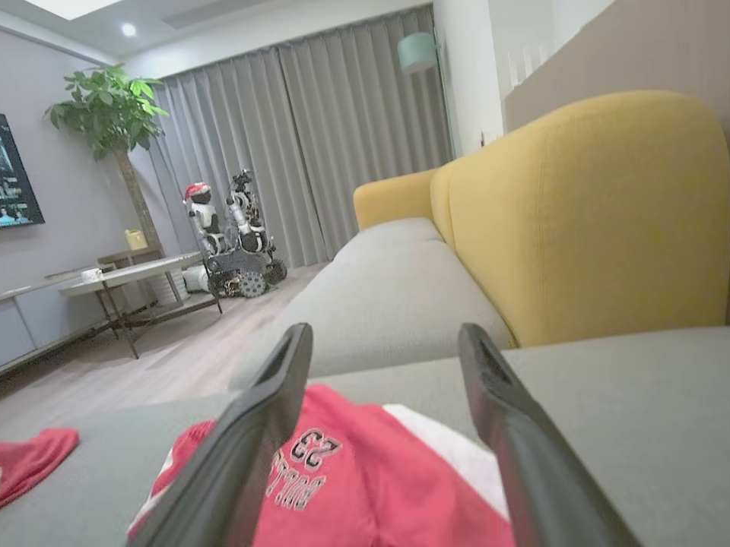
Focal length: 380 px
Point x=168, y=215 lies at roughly 4004 millimetres from the camera.
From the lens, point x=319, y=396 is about 362 millimetres away.
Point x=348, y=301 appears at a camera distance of 885 millimetres.
